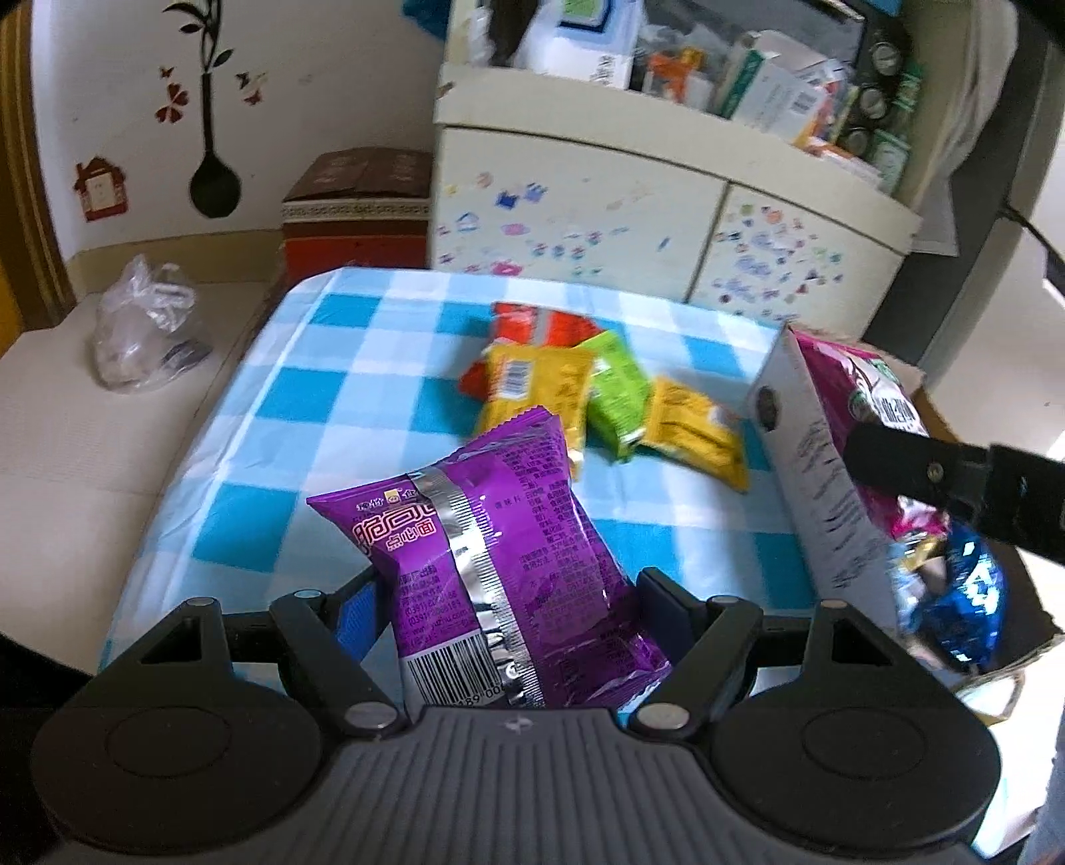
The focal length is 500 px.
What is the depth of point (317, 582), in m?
0.23
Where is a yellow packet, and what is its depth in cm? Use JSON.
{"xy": [689, 428], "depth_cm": 31.6}
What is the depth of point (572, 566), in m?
0.13
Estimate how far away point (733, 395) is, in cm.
38.8
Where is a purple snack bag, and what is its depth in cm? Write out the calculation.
Pixel: (512, 602)
Edges: (395, 634), (602, 540)
Size in the image = √((602 − 395)² + (634 − 540)²) = 227 px
Physical size ≈ 6.2 cm
Depth = focal length × physical size / size in the image = 500 × 6.2 / 227 = 13.7 cm
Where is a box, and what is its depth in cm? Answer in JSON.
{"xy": [357, 208], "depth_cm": 56.1}
